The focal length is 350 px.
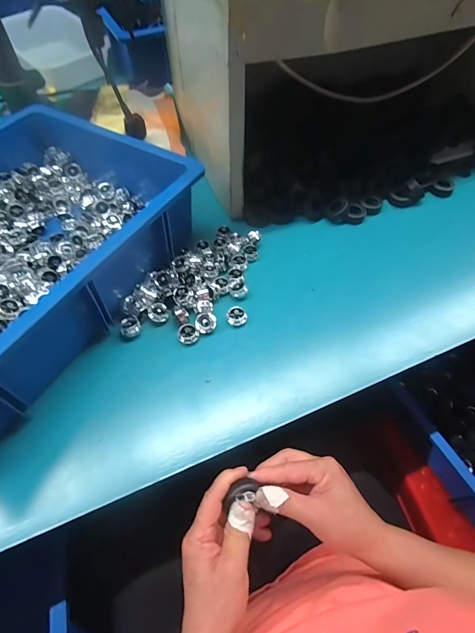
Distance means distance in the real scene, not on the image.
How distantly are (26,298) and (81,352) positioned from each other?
3.48 inches

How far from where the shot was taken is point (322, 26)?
1.284 feet

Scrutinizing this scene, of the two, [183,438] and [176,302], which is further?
[176,302]

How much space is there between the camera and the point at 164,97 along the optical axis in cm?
67.7

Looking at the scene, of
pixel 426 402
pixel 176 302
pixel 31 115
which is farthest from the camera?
pixel 426 402

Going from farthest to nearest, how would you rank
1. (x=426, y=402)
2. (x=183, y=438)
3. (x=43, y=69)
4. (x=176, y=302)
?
(x=43, y=69) → (x=426, y=402) → (x=176, y=302) → (x=183, y=438)

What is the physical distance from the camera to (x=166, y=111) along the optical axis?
0.654 meters

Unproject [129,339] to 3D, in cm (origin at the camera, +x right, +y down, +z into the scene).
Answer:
(-13.3, 2.8, 43.1)

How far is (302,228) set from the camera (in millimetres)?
550

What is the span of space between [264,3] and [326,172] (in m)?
0.263

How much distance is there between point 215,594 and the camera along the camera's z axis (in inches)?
11.48

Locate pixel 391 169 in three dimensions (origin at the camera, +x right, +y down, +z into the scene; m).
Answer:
(0.266, -0.253, 0.604)

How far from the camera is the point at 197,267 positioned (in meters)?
0.483

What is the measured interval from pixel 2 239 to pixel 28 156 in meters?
0.174

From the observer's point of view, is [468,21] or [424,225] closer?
[468,21]

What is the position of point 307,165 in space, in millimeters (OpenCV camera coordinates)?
(113, -242, 562)

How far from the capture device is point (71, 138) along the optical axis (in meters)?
0.545

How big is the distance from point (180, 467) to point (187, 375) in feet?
0.325

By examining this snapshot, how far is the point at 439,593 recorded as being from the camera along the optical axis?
0.281 metres

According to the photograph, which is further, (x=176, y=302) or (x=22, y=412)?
(x=176, y=302)

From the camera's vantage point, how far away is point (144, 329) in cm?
43.8

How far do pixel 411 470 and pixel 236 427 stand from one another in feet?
1.401

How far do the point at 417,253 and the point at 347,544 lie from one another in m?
0.426
